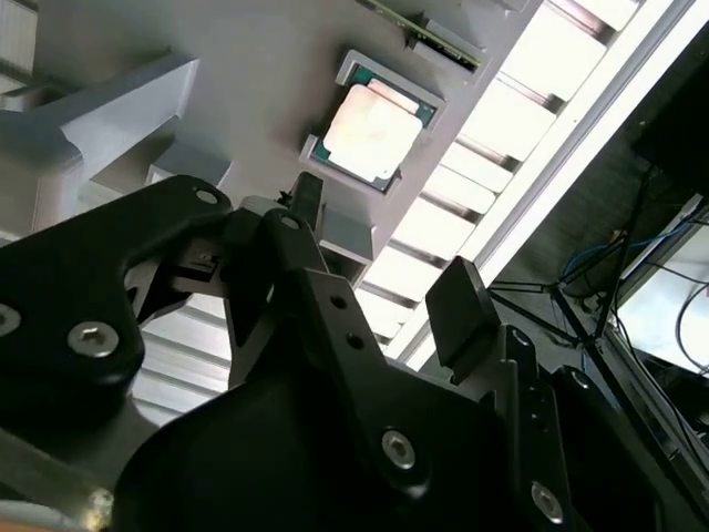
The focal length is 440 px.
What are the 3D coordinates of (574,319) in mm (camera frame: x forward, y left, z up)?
(1074, -545, -137)

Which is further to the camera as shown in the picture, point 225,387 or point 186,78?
point 225,387

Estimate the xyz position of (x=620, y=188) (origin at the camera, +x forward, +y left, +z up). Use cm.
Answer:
(116.6, -71.8, 20.0)

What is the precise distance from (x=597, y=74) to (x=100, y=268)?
261mm

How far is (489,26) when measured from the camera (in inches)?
8.54

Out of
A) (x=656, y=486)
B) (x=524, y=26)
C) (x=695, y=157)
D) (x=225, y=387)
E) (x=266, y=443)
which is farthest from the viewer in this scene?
(x=695, y=157)

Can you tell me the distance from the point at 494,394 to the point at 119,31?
9.55 inches

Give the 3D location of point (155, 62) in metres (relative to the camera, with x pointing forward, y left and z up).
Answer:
(0.200, 0.091, 0.093)

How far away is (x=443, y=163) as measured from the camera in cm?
26.5

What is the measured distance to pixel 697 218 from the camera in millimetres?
928

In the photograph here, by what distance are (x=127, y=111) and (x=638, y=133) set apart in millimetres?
1240

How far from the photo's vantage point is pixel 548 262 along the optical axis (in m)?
1.30

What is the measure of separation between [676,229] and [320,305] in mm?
1116

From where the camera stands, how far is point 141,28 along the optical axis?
0.717ft

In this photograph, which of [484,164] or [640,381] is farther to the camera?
[640,381]

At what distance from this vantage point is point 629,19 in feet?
0.73

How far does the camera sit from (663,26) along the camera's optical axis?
0.22m

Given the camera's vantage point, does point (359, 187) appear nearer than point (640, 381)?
Yes

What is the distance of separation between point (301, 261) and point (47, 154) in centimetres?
7.6

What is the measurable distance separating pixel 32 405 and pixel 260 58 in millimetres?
211

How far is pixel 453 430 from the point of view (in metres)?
0.08

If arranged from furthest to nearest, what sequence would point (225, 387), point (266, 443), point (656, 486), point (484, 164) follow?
point (225, 387), point (484, 164), point (656, 486), point (266, 443)

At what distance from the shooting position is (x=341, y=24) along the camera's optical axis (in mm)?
217
